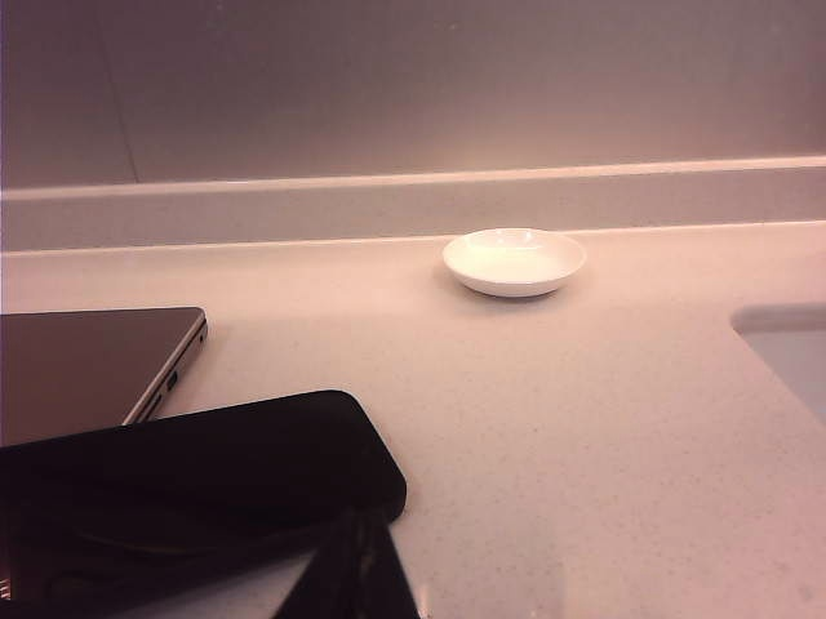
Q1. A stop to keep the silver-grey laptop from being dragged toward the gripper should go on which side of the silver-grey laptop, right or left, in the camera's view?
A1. right

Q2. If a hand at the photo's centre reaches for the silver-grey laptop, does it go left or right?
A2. left

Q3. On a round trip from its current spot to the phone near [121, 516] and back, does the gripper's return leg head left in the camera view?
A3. no

